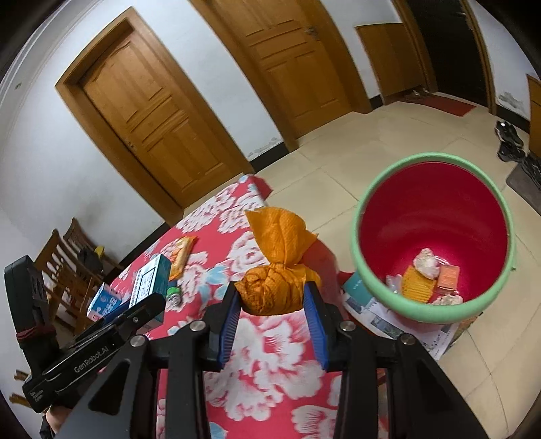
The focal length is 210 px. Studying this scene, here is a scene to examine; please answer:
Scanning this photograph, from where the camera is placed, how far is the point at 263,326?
20.3 cm

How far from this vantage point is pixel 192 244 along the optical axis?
38.3cm

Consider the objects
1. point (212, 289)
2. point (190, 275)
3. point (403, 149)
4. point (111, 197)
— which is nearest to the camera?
point (212, 289)

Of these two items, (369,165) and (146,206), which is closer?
(369,165)

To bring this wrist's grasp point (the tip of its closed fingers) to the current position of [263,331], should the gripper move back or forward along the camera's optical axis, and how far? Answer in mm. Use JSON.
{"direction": "forward", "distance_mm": 69}

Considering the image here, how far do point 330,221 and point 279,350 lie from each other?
90.8 cm

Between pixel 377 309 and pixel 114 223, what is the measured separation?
89.93 inches

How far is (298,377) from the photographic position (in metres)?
0.150

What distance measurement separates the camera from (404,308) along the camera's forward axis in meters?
0.163

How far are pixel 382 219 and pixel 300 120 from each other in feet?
5.952

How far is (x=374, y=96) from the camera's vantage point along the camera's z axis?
60.40 inches

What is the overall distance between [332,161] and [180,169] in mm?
1414

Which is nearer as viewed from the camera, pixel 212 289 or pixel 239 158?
pixel 212 289

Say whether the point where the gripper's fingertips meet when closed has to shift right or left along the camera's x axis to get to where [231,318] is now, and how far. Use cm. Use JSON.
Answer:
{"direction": "left", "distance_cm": 1.9}

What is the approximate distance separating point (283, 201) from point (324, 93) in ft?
4.216

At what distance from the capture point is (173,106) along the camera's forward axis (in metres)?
1.425

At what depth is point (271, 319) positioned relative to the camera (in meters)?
0.204

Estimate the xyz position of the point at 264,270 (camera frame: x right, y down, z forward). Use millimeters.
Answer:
(-4, 21, 119)

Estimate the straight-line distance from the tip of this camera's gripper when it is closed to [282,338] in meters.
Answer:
0.085

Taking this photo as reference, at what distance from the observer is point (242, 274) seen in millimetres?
268

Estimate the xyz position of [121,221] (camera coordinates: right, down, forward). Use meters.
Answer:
(-1.525, -0.135, 1.713)

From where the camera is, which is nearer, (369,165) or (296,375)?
(296,375)

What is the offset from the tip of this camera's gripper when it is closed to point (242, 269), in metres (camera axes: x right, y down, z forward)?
(-0.039, 0.010, 0.144)

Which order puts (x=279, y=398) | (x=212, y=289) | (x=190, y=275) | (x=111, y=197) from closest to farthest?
(x=279, y=398) < (x=212, y=289) < (x=190, y=275) < (x=111, y=197)

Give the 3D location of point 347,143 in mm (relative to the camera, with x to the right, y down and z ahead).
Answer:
(590, -712, 1428)

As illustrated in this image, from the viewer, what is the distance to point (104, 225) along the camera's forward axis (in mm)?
1663

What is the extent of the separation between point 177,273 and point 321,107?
202.7 cm
